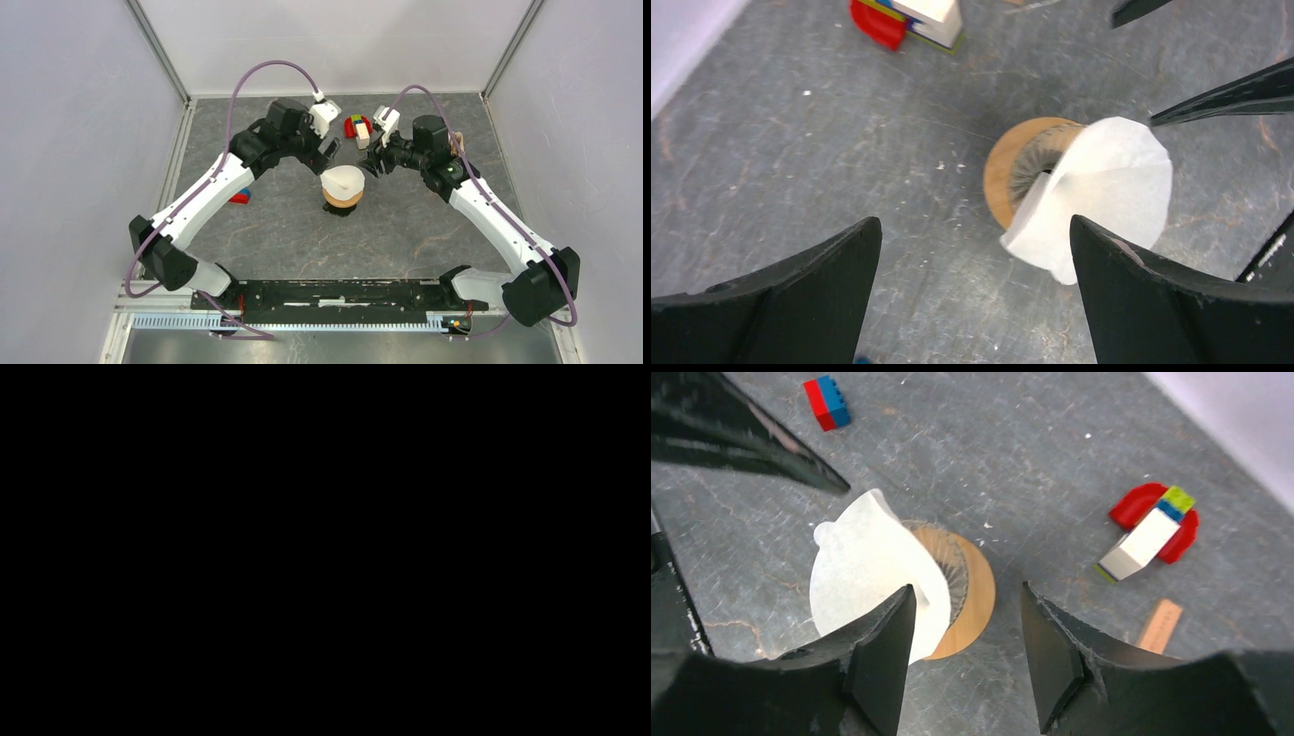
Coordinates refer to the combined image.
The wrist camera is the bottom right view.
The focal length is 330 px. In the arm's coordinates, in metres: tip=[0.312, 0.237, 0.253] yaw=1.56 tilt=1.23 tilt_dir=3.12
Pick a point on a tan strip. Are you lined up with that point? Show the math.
Tan strip: pixel (1161, 626)
Going straight down, the gripper lands at: (964, 629)
Gap right in the picture ≈ 0.224 m
Gap up in the picture ≈ 0.012 m
Picture right, in the arm's axes = (cos(yaw), sin(yaw)) = (cos(1.56), sin(1.56)) = (0.011, 1.000)
Picture up, in the arm's axes = (-sin(yaw), cos(yaw)) = (-1.000, 0.011)
Move = gap right × picture right + gap up × picture up = 0.224 × (0.011, 1.000) + 0.012 × (-1.000, 0.011) = (-0.010, 0.224) m
Goal = tip + move = (0.312, 0.237) + (-0.010, 0.224) = (0.302, 0.461) m
Distance to move = √((-0.010)² + 0.224²) = 0.224 m
Lined up (within 0.02 m)? 0.224 ≥ 0.02, so no
